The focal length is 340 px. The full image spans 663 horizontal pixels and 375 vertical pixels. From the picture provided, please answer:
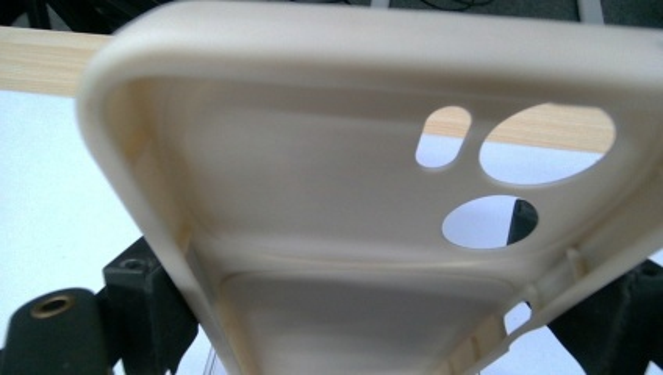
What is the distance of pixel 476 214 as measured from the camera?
0.226 m

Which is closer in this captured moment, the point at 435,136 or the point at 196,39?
the point at 196,39

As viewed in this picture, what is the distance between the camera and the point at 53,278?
22.2 cm

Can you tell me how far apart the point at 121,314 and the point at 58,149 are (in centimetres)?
26.7

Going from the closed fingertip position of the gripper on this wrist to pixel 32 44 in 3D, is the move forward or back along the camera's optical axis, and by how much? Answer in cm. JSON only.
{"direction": "forward", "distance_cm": 20.9}

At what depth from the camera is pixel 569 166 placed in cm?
22.4

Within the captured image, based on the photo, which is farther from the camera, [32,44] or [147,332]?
[32,44]

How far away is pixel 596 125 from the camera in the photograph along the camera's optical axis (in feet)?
0.823

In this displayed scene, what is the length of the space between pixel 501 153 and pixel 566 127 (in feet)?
0.207

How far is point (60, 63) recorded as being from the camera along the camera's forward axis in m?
0.307

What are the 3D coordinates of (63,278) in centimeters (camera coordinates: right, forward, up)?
(-17.6, 22.2, -6.0)

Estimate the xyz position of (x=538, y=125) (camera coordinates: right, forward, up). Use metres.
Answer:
(0.155, 0.252, 0.046)

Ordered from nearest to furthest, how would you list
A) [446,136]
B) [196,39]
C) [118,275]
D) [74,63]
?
[196,39] < [118,275] < [446,136] < [74,63]

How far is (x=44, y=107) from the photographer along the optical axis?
0.283 m

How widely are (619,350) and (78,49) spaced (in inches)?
16.37

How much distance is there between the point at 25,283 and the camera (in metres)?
0.223

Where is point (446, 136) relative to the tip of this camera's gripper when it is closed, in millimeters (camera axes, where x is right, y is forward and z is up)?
(77, 141, 44)

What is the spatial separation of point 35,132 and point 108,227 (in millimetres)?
119

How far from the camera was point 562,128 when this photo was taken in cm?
25.1

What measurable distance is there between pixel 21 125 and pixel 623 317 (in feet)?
1.260

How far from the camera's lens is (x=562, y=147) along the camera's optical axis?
242mm

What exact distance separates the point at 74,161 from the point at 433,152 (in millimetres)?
272

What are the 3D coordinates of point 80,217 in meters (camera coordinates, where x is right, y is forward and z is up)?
(-0.177, 0.238, -0.022)

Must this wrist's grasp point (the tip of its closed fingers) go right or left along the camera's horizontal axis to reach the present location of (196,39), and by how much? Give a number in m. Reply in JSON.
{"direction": "left", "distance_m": 0.025}

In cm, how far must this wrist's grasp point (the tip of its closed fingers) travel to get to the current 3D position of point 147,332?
6.8

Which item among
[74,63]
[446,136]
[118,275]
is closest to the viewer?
[118,275]
